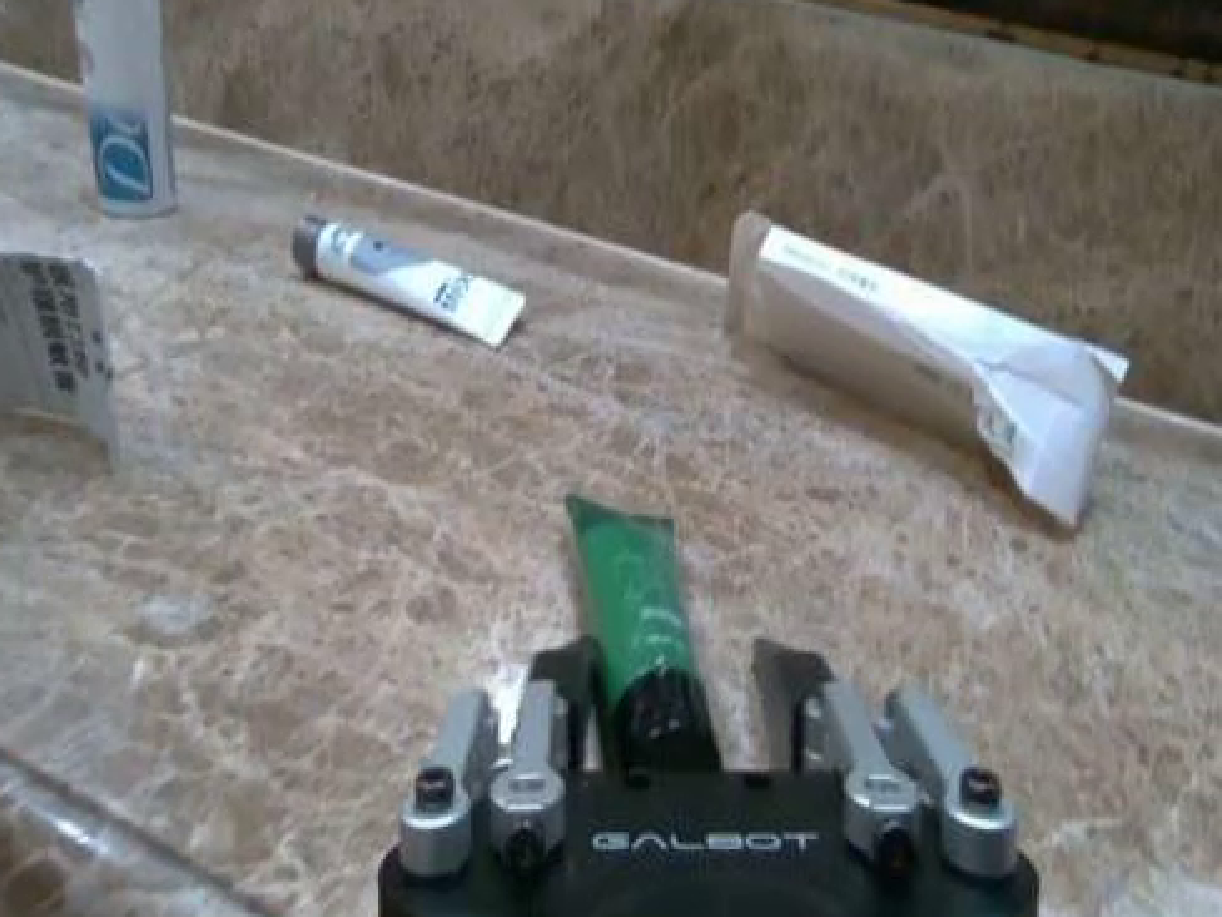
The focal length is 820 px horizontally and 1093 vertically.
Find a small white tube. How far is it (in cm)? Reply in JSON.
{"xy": [411, 276], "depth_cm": 39.0}
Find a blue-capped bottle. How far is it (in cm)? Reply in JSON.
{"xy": [121, 31], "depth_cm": 40.7}
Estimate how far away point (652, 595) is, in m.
0.215
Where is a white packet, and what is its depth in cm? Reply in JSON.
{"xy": [925, 357], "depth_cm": 35.0}
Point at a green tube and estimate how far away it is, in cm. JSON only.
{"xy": [637, 610], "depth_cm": 21.0}
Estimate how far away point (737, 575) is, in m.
0.273
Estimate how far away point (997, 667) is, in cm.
25.4
